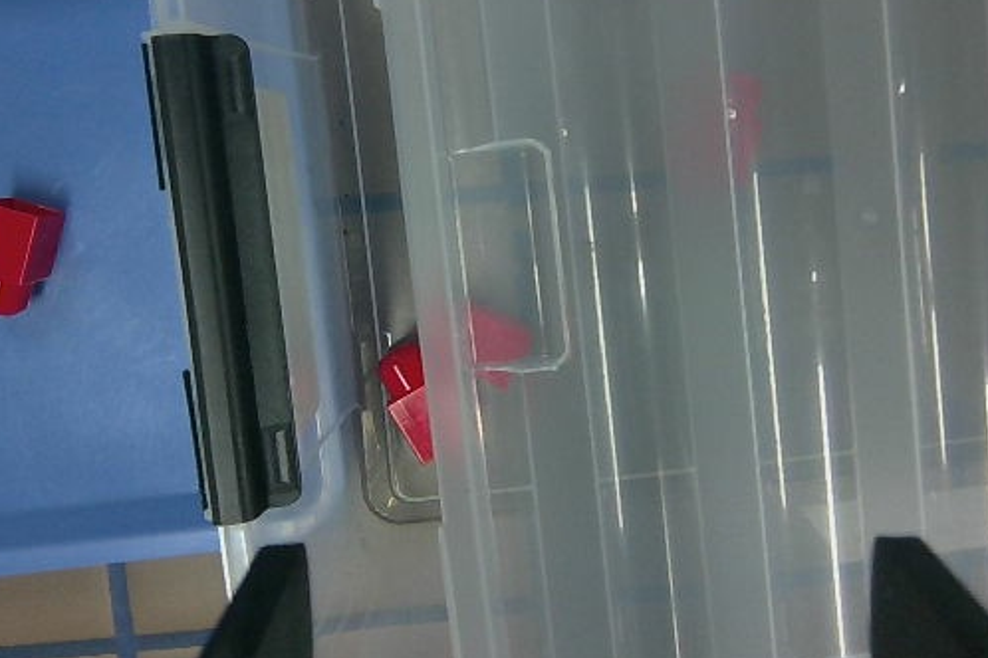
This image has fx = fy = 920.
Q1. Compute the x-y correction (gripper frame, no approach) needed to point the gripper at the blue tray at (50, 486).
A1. left: 0.265m, down: 0.119m

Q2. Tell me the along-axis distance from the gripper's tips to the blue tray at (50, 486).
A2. 0.323m

